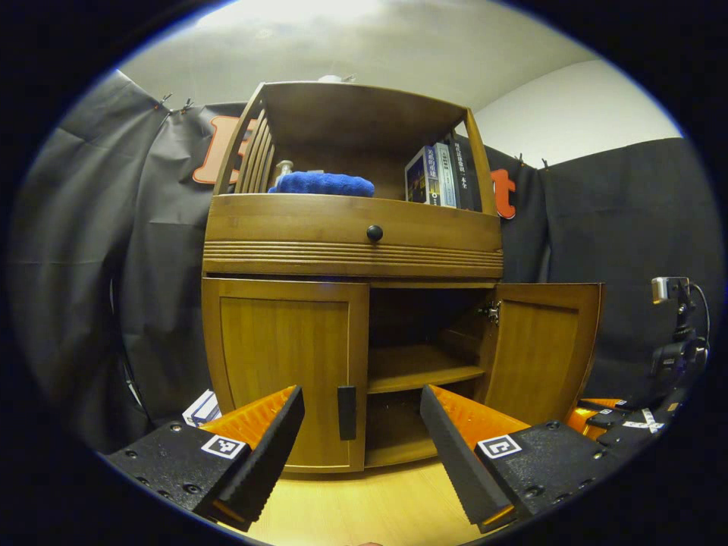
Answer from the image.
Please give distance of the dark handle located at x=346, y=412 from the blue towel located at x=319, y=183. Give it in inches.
17.2 inches

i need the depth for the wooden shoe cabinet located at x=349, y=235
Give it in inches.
14.3 inches

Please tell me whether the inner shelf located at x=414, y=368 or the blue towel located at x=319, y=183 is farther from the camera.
The inner shelf

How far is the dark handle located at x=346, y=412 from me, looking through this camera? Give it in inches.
13.4 inches

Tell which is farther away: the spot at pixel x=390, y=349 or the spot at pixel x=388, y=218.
The spot at pixel x=390, y=349

